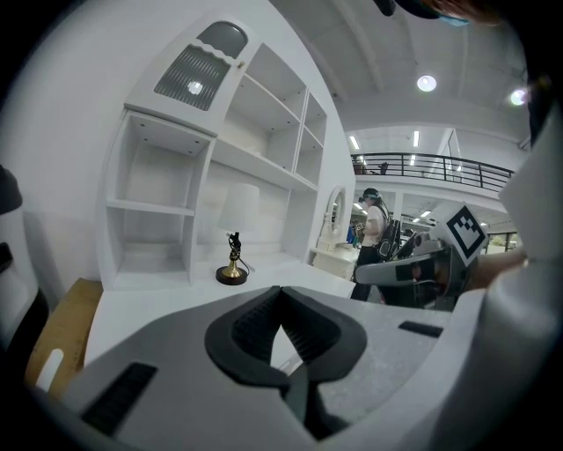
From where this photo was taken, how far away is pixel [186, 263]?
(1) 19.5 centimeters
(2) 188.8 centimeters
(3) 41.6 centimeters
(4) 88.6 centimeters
(3) 41.6 centimeters
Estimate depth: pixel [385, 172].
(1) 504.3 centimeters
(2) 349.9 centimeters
(2) 349.9 centimeters
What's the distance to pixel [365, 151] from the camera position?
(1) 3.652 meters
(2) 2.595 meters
(1) 3.652 meters
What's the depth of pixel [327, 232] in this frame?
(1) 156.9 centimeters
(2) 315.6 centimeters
(1) 156.9 centimeters
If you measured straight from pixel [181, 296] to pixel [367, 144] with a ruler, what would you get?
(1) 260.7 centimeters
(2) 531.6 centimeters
(2) 531.6 centimeters
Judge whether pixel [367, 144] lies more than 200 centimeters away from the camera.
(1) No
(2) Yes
(2) Yes
